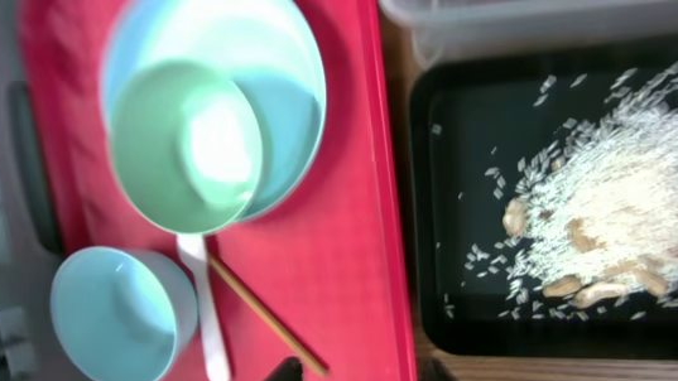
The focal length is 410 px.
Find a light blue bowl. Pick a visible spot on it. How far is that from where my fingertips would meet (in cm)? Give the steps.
Where the fingertips would meet: at (360, 376), depth ≈ 9.5 cm
Light blue bowl: at (125, 309), depth ≈ 36.8 cm
Forward = object depth − fingertip depth = 36.8 − 9.5 = 27.3 cm
Right of the fingertips ≈ -21.3 cm
Down from the fingertips ≈ 4.1 cm
Straight-line distance = √(forward² + right² + down²) = √(27.3² + (-21.3)² + 4.1²) = 34.9 cm
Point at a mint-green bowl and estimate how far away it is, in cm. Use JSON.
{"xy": [183, 124], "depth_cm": 32.4}
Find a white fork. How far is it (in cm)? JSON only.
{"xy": [192, 247], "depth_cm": 33.4}
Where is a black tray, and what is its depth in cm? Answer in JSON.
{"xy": [475, 114], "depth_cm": 28.0}
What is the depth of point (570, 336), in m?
0.282
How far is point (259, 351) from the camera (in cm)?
34.8
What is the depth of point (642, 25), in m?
0.209
